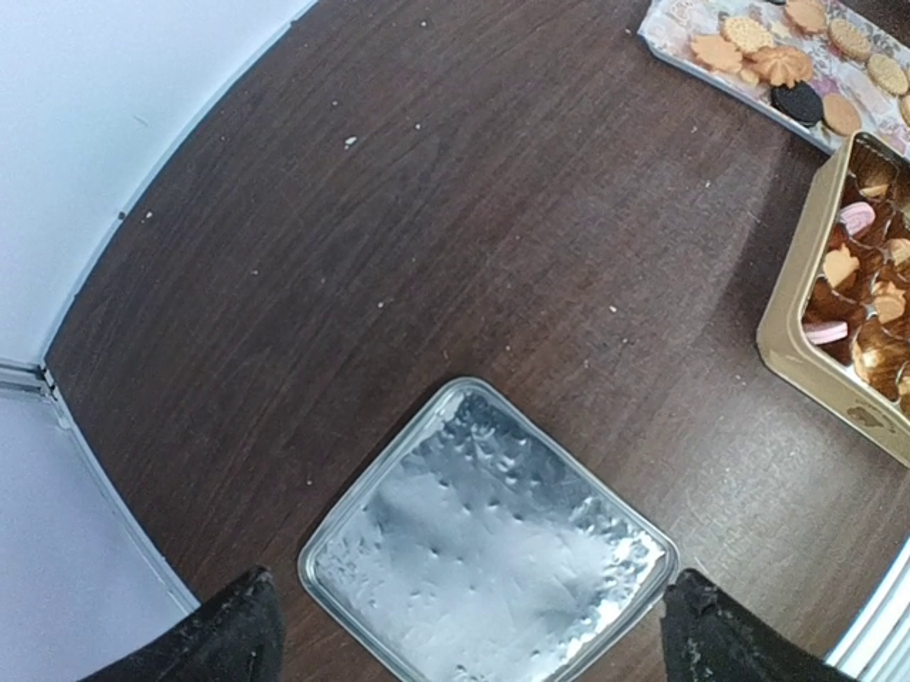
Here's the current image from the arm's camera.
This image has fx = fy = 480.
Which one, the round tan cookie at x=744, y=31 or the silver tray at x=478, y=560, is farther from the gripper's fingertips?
The round tan cookie
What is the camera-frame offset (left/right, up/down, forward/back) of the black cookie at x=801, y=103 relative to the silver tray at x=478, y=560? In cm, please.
Right: 25.6 centimetres / up: 32.6 centimetres / back: 0.2 centimetres
